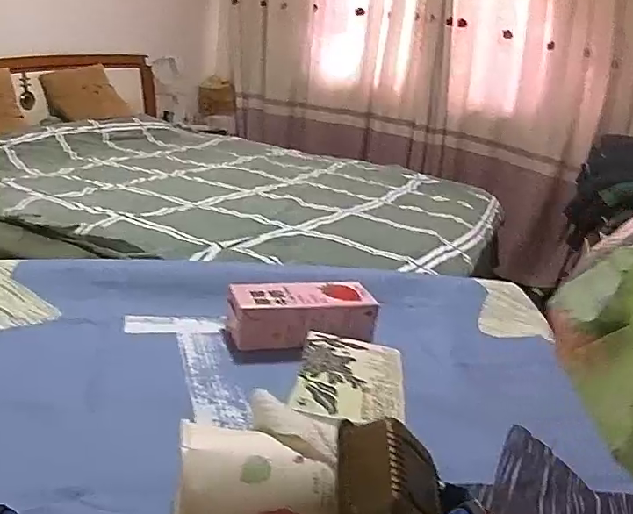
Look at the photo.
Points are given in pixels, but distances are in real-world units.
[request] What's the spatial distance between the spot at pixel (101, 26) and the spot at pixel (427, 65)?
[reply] About 1.9 meters.
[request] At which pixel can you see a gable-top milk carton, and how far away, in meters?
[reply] I don't see the gable-top milk carton anywhere in the frame.
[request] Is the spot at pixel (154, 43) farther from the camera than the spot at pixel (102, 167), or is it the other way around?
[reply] The spot at pixel (154, 43).
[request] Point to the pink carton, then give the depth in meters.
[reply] (303, 313), 0.4 meters
